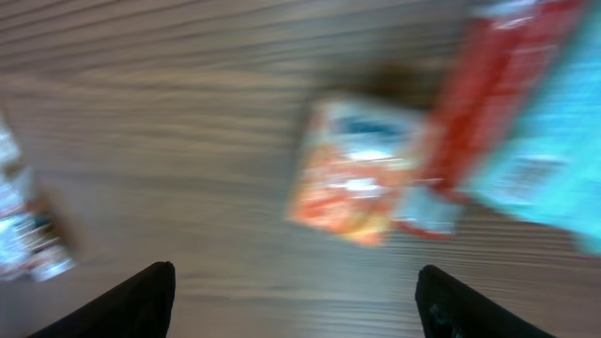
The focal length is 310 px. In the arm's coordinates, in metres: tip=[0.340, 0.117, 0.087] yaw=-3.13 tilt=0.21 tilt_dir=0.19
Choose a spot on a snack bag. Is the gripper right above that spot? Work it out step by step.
Snack bag: pixel (366, 136)
Spot straight below the gripper: (328, 170)
Gap right in the picture: about 0.017 m
Gap up in the picture: about 0.021 m
Picture right, in the arm's axes = (cos(yaw), sin(yaw)) = (cos(-3.13), sin(-3.13)) = (-1.000, -0.012)
Picture up, in the arm's axes = (-sin(yaw), cos(yaw)) = (0.012, -1.000)
Move = gap right * picture right + gap up * picture up = 0.017 * (-1.000, -0.012) + 0.021 * (0.012, -1.000) = (-0.017, -0.021) m
Target = tip + move = (0.340, 0.117) + (-0.017, -0.021) = (0.323, 0.096) m
Distance to move = sqrt((-0.017)^2 + (-0.021)^2) = 0.027 m
Lined up (within 0.02 m)? 0.027 >= 0.02, so no
